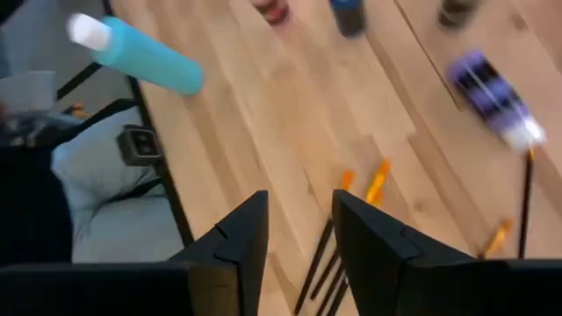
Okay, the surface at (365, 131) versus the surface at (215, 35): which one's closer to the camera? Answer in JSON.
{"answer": "surface at (365, 131)"}
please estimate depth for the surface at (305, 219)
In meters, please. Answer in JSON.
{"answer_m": 0.341}
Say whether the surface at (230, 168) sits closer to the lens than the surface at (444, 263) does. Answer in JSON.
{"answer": false}
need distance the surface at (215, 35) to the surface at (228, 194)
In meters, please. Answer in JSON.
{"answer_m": 0.222}
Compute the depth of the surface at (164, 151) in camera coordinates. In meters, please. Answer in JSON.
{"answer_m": 0.423}
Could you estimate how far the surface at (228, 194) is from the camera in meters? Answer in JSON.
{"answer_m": 0.380}
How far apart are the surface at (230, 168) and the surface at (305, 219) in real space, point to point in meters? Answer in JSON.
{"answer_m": 0.120}
